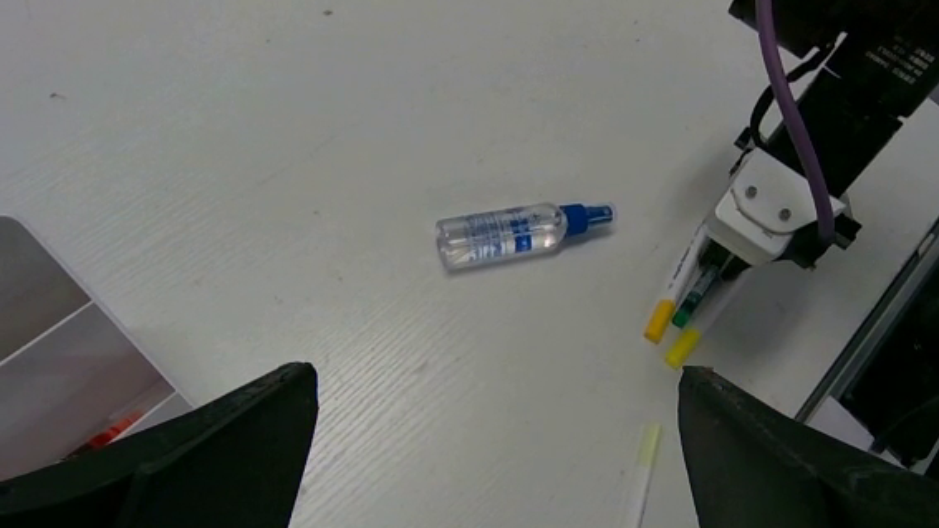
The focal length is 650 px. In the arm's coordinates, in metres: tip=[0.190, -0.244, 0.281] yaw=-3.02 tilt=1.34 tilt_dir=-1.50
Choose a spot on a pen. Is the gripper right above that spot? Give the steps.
Pen: pixel (683, 273)
Going straight down, the gripper lands at: (412, 523)
Gap right in the picture ~ 0.186 m
Gap up in the picture ~ 0.183 m
Picture right, in the arm's axes = (cos(yaw), sin(yaw)) = (cos(-3.02), sin(-3.02)) = (-0.993, -0.121)
Picture up, in the arm's axes = (-sin(yaw), cos(yaw)) = (0.121, -0.993)
Move = gap right * picture right + gap up * picture up = 0.186 * (-0.993, -0.121) + 0.183 * (0.121, -0.993) = (-0.163, -0.204) m
Target = tip + move = (0.190, -0.244) + (-0.163, -0.204) = (0.027, -0.448) m
Length of the move = sqrt((-0.163)**2 + (-0.204)**2) = 0.261 m
Lined up (within 0.02 m)? 0.261 >= 0.02, so no
